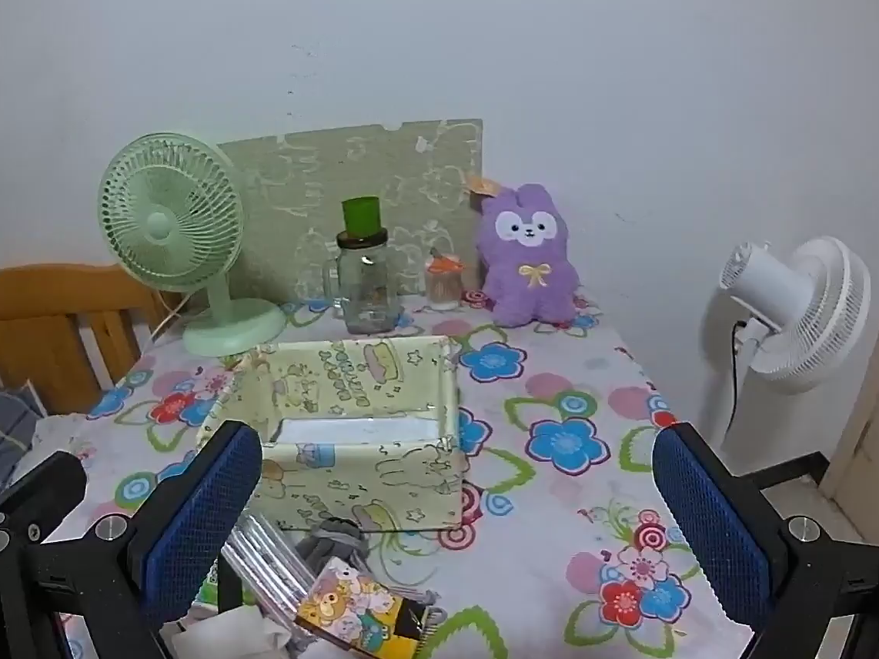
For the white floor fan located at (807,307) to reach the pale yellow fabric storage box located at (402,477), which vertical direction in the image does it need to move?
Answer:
Down.
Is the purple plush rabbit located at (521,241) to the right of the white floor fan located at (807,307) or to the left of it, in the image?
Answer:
Left.
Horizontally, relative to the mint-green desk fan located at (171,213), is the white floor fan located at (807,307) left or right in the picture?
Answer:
Right.
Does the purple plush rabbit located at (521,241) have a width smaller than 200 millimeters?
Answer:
Yes.
